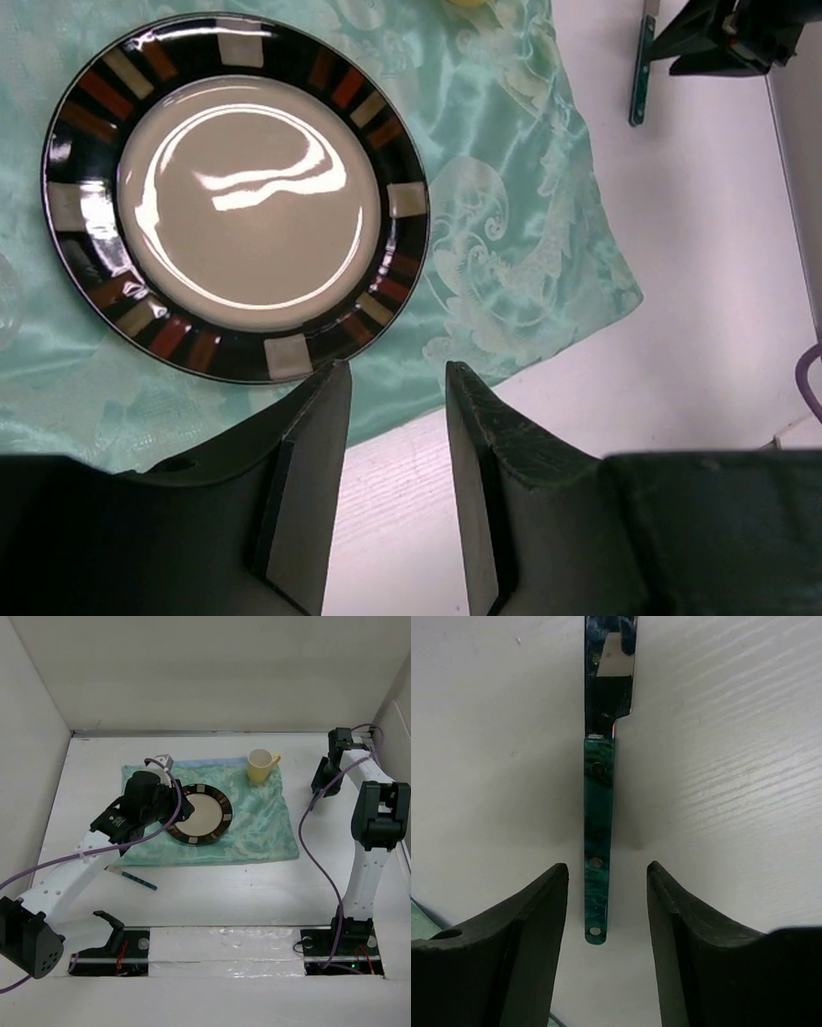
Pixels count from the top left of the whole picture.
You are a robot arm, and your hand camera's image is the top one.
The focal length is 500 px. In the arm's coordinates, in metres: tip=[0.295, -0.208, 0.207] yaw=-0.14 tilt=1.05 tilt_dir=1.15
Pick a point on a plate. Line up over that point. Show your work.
Plate: pixel (238, 192)
Where the gripper would land: (281, 367)
Error right in the image ≈ -0.027 m
Error up in the image ≈ 0.108 m
Image right, in the arm's axes = (cos(yaw), sin(yaw)) = (cos(-0.14), sin(-0.14)) = (0.990, -0.140)
Image up, in the arm's axes = (-sin(yaw), cos(yaw)) = (0.140, 0.990)
Move = error right × image right + error up × image up = -0.027 × (0.990, -0.140) + 0.108 × (0.140, 0.990) = (-0.012, 0.111) m
New position = tip + move = (0.295, -0.208) + (-0.012, 0.111) = (0.283, -0.097) m
Length of the move = √((-0.012)² + 0.111²) = 0.112 m
Lined up to begin with (within 0.02 m)? 0.112 ≥ 0.02, so no
